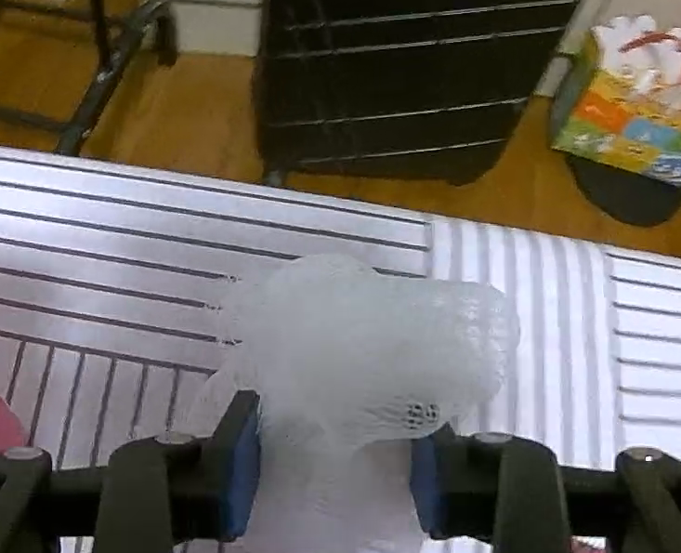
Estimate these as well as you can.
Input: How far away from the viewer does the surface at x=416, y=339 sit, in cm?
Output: 13.7
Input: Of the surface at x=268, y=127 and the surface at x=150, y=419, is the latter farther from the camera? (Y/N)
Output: N
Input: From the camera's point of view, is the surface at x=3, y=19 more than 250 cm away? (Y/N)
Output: N
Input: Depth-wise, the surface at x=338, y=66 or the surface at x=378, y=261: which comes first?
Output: surface at x=378, y=261
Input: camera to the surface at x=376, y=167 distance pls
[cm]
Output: 98.0
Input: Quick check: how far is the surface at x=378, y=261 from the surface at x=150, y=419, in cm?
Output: 9.1
